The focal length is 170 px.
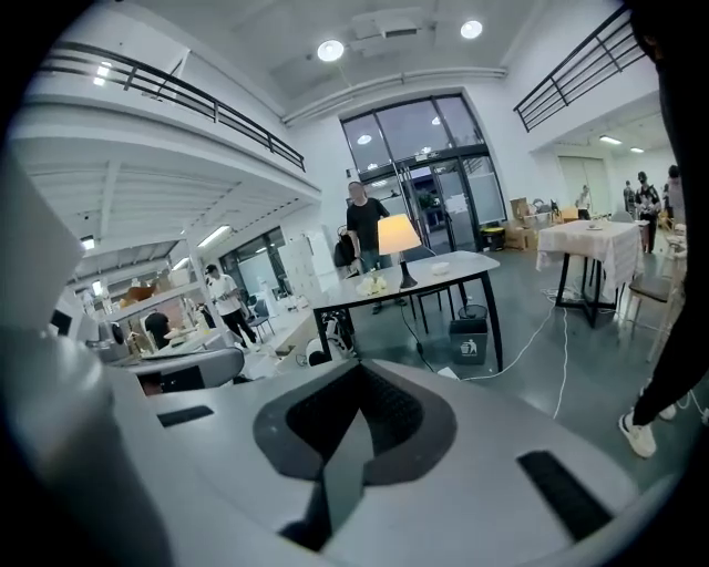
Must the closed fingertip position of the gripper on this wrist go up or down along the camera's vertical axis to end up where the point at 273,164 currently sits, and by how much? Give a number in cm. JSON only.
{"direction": "up", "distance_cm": 182.3}

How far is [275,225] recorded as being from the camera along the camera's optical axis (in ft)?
14.083

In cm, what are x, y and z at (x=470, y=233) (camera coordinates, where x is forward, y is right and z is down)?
(364.9, 277.2, -108.6)

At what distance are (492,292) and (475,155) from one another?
4.484 m

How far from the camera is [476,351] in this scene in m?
0.941

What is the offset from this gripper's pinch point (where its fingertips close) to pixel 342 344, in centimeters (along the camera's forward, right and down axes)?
(125.0, -12.4, 52.4)

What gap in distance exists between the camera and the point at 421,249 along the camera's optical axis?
181.9 centimetres

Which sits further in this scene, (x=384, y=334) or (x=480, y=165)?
(x=480, y=165)

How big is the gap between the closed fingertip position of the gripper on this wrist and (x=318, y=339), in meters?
1.280

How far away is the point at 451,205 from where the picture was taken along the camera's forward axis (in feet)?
11.806

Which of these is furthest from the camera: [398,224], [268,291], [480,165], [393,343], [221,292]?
[268,291]

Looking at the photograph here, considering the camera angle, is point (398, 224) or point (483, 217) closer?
point (398, 224)

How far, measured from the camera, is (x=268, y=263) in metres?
4.824

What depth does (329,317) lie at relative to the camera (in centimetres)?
164.7

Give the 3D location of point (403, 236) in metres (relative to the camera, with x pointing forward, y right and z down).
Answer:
(0.749, 0.210, -0.187)

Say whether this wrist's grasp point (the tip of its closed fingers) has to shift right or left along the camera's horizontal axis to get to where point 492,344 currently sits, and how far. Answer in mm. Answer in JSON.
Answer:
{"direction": "right", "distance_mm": 1075}

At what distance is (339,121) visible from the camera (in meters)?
3.465

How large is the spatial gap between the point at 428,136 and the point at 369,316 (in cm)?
445.7

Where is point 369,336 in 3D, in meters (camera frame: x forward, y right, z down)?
(1.842, 0.126, 0.674)

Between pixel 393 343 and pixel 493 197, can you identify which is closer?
pixel 393 343

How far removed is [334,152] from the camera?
3.661m

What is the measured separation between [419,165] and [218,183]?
4163 millimetres

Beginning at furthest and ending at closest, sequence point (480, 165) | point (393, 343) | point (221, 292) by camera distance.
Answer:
point (480, 165), point (221, 292), point (393, 343)

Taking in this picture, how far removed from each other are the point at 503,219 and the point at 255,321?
6.430m

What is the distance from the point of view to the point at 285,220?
416.6 cm

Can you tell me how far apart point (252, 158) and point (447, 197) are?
4043 mm

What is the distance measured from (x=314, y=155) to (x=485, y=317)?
486.8 cm
